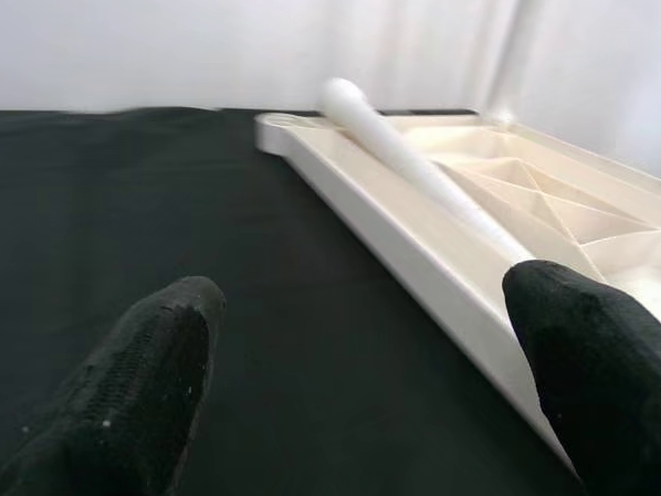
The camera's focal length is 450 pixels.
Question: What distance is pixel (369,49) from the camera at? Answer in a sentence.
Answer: The camera sees pixel (369,49) at a depth of 70.2 cm.

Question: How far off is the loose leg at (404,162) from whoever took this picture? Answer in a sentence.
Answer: The camera sees the loose leg at (404,162) at a depth of 38.1 cm.

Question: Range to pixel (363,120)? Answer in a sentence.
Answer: The scene depth at pixel (363,120) is 45.7 cm.

